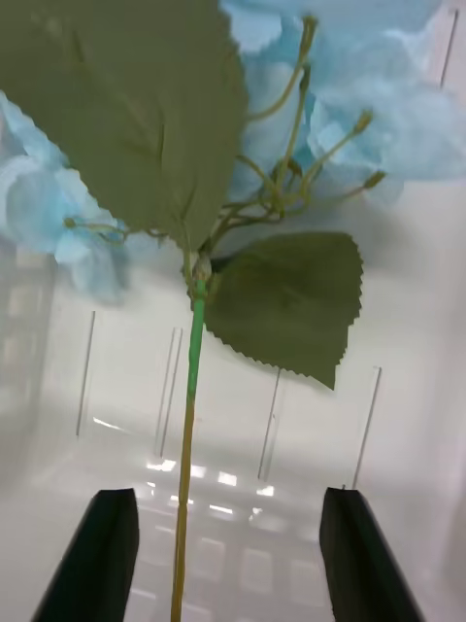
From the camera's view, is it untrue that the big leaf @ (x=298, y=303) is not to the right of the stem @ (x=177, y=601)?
Yes
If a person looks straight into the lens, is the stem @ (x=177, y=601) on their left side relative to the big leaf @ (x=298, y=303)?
No
